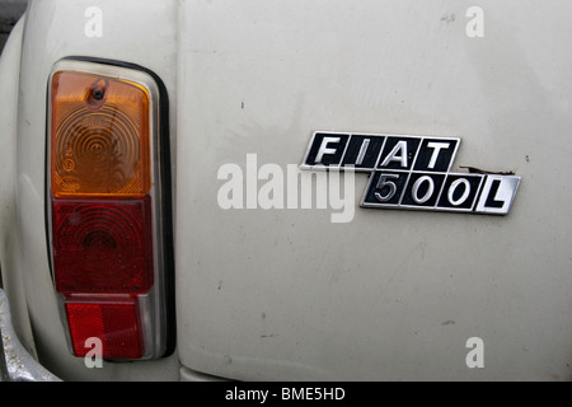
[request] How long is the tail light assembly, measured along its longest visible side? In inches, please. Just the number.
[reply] 6.6
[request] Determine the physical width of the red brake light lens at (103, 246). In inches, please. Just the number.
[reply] 2.2
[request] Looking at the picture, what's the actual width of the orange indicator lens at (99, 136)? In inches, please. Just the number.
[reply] 2.2
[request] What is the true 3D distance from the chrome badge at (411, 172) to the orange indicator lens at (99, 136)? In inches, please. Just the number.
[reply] 6.8
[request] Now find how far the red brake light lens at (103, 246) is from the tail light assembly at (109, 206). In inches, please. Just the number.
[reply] 0.9
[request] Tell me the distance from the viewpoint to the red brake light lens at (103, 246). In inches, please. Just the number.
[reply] 19.0
